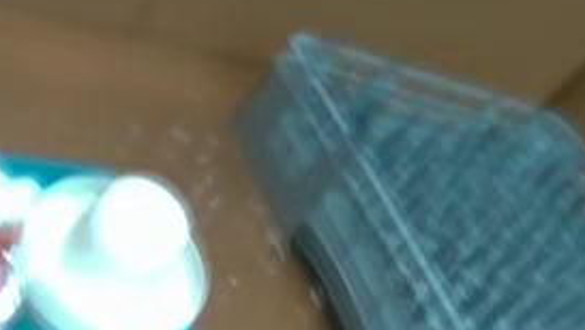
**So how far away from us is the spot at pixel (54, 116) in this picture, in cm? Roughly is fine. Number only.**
56

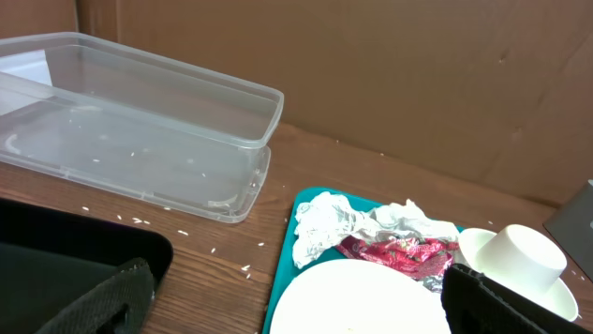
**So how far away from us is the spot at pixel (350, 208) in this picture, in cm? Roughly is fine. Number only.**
41

